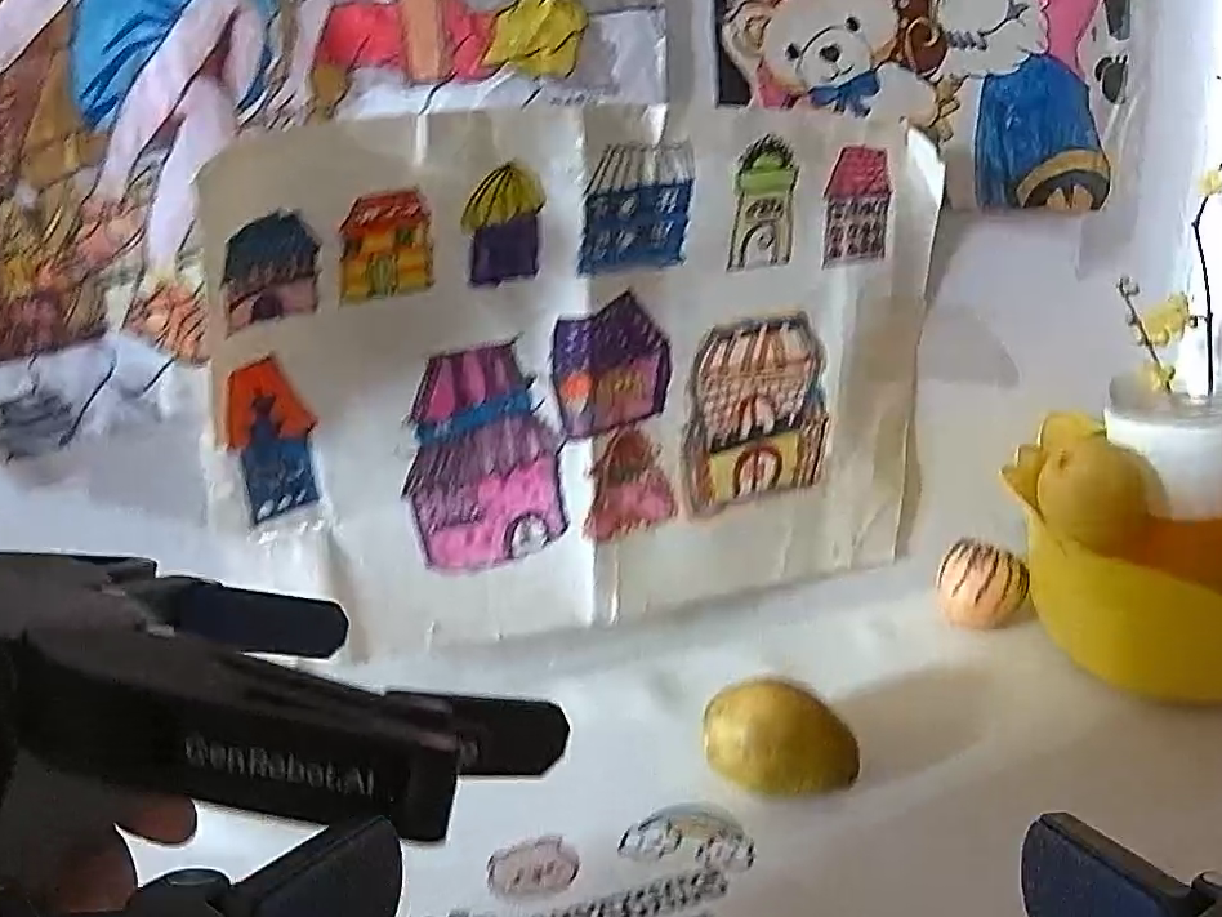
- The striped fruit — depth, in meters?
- 0.532m.
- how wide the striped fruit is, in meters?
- 0.053m.
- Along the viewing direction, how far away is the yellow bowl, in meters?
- 0.442m.
